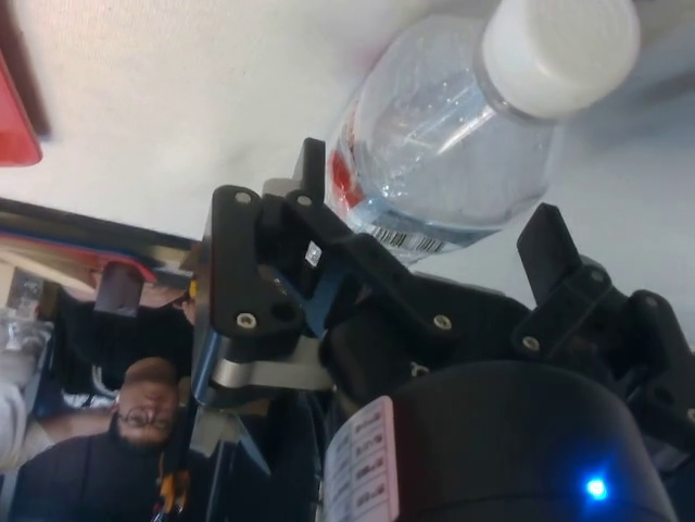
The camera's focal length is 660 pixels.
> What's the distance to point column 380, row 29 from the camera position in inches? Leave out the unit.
8.8
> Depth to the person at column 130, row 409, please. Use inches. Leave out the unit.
75.0
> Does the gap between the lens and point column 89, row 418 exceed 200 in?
No
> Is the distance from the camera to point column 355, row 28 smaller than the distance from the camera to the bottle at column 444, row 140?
No
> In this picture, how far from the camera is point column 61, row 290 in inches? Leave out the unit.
74.2
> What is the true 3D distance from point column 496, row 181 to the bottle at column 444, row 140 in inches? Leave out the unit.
0.8
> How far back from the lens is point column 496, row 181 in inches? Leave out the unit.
7.4
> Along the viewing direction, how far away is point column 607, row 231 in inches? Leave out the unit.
15.9
